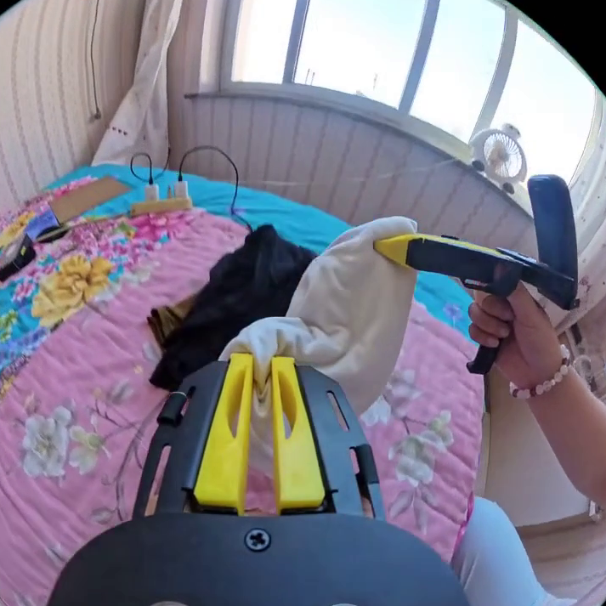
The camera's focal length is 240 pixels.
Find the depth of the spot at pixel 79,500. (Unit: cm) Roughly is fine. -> Depth: 16 centimeters.
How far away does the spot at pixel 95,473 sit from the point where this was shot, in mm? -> Depth: 195 millimeters.
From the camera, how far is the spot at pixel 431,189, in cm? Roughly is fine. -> Roughly 112 centimeters.
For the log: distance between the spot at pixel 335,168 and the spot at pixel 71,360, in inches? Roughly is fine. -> My estimate is 56 inches.
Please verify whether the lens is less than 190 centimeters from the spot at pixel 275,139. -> yep
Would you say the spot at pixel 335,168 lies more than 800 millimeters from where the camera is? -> yep
